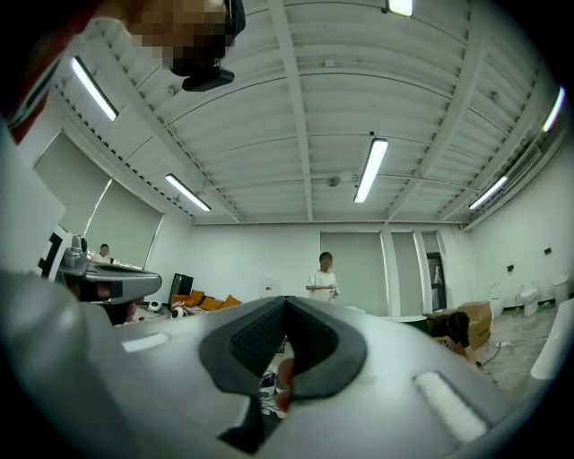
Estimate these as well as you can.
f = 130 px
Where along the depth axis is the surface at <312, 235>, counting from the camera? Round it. about 308 cm
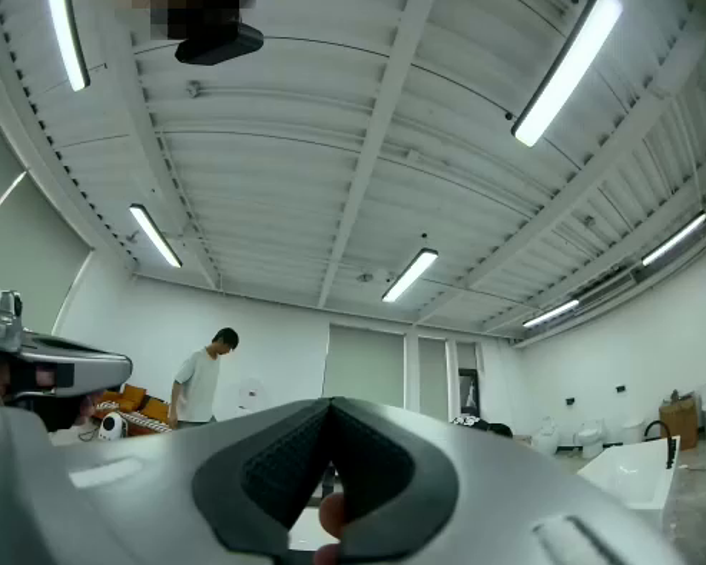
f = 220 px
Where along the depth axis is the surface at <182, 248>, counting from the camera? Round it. about 256 cm
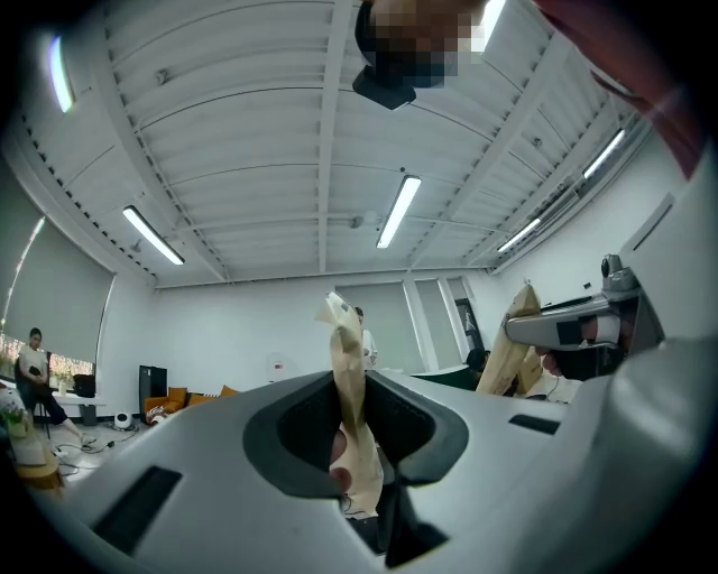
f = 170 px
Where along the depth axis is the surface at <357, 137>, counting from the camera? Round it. about 124 cm
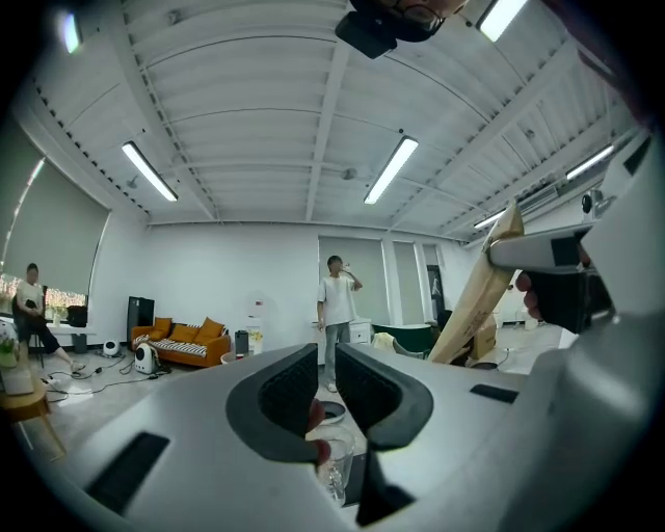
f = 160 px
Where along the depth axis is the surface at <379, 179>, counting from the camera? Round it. about 173 cm
